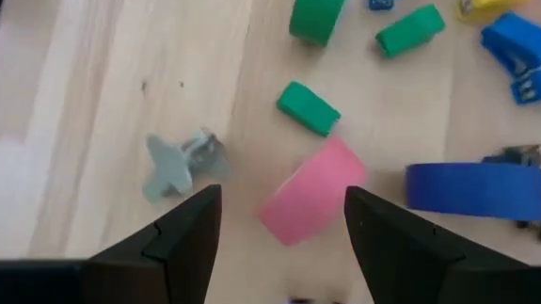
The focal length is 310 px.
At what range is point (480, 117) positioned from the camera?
0.201 m

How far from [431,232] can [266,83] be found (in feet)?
0.499

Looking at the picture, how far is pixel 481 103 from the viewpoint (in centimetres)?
20.2

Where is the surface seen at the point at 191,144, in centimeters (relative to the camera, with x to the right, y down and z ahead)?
(-4.7, -0.4, 17.9)

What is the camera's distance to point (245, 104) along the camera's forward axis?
0.666 feet

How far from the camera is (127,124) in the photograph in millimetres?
202

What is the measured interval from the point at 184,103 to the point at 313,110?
0.282ft

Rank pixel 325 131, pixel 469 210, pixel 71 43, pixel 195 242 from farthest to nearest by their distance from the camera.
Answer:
pixel 71 43 → pixel 325 131 → pixel 469 210 → pixel 195 242

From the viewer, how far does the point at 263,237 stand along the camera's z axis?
0.195m

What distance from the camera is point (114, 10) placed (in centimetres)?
21.0

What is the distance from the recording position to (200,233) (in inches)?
3.05

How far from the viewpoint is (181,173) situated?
0.523 ft

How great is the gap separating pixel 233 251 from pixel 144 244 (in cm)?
13.9

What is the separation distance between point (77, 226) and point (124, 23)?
0.143 m

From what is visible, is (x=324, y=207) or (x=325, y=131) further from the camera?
(x=325, y=131)

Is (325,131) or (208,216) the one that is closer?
(208,216)

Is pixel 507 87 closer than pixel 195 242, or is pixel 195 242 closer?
pixel 195 242

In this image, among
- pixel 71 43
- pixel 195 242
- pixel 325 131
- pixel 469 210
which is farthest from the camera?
pixel 71 43

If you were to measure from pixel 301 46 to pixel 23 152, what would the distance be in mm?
203

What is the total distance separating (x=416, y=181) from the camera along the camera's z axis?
165mm

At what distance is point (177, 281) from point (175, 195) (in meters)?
0.138

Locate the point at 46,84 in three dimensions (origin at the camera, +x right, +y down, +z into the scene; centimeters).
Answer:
(-15.7, -4.7, 20.5)

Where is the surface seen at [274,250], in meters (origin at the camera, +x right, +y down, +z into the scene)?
(0.002, 0.062, 0.194)
